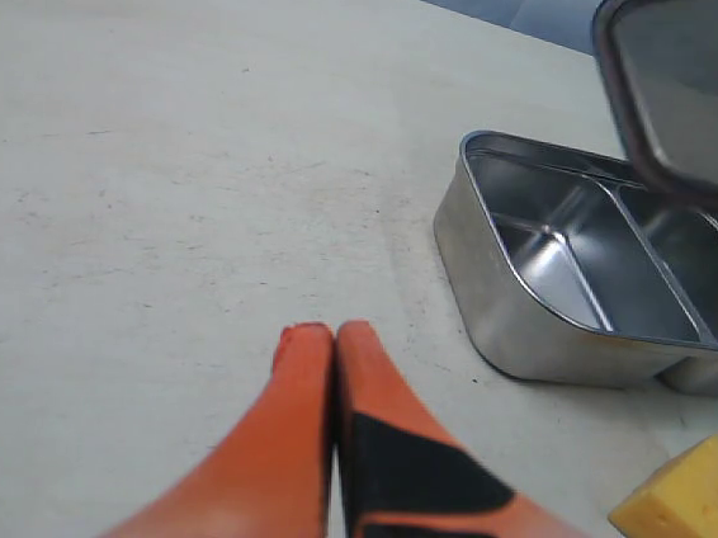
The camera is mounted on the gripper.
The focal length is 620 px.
Direction to move the gripper sideways, toward the lunch box at (519, 322): right.
From the cheese at (680, 498), the jaws are off to the left as seen in the photo.
